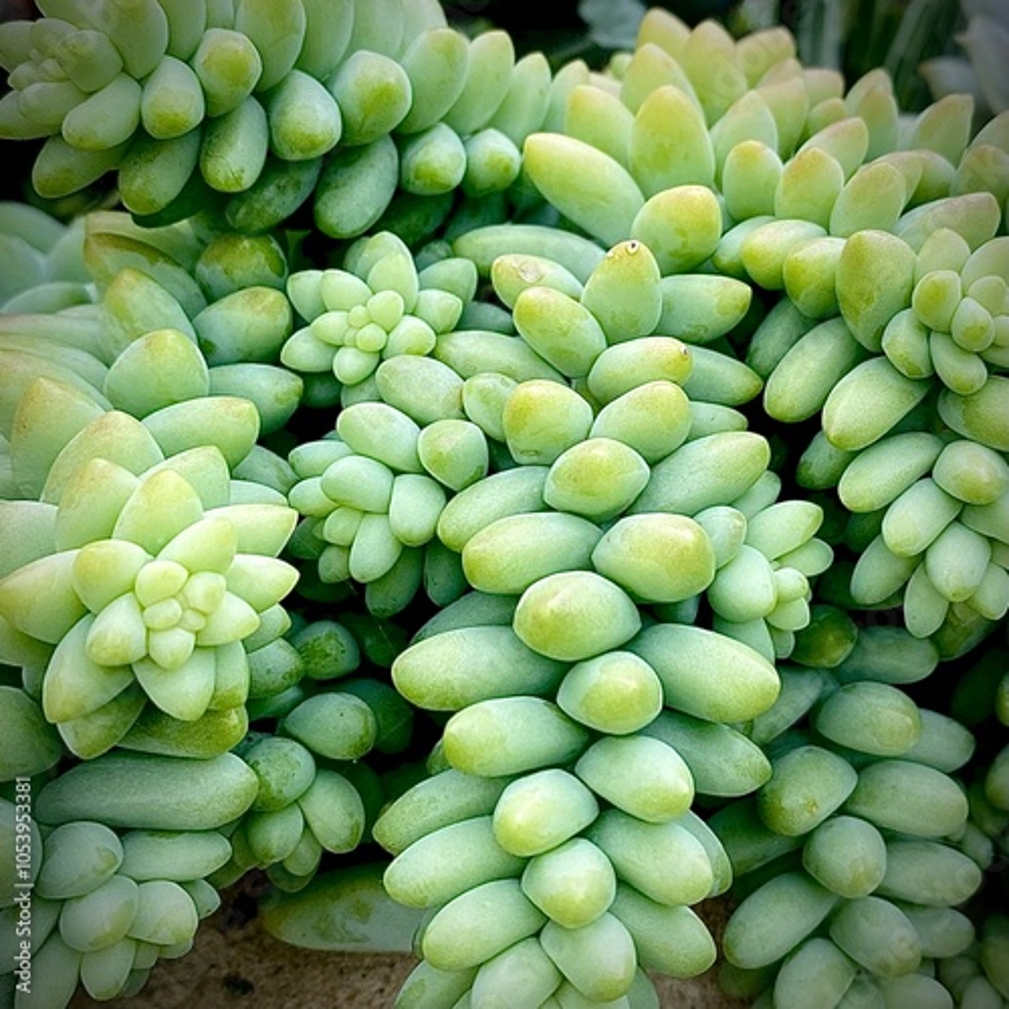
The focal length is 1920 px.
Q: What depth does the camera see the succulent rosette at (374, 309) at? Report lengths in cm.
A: ~27.3 centimeters.
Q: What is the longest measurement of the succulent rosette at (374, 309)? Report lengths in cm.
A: ~3.0 centimeters.
